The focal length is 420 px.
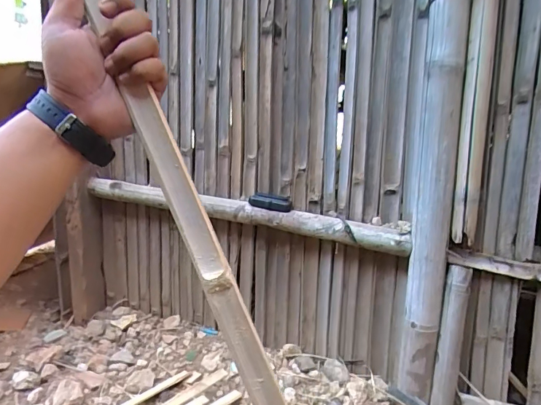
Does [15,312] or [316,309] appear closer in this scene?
[316,309]

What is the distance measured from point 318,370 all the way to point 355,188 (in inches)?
18.63

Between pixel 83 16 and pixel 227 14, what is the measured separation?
73.4cm

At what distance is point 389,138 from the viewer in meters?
0.940

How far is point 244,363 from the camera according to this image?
388 millimetres

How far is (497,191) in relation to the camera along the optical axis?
2.874 feet

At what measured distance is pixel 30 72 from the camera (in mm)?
1048

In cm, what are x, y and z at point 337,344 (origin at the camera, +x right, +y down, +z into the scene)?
(17.3, 36.7, 107.1)

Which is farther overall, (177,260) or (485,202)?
(177,260)

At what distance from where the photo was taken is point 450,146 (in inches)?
33.34

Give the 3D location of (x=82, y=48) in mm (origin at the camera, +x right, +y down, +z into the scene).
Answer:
(-152, -125, 338)

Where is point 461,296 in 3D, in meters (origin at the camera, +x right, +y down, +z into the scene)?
(0.409, 0.202, 0.893)

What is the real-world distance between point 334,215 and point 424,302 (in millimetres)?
281

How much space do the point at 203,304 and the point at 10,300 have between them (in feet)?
2.363

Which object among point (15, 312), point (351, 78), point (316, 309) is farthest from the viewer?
point (15, 312)

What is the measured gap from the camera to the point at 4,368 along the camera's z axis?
1.057 metres

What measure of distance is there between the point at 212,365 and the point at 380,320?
0.447 metres

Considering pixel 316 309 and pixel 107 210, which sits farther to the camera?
pixel 107 210

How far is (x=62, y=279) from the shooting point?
4.161 ft

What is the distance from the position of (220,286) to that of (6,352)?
1056 mm

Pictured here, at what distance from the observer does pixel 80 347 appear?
1164 mm

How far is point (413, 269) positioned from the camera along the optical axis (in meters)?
0.909

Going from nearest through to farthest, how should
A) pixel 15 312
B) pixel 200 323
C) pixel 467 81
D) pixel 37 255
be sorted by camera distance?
pixel 467 81
pixel 200 323
pixel 15 312
pixel 37 255
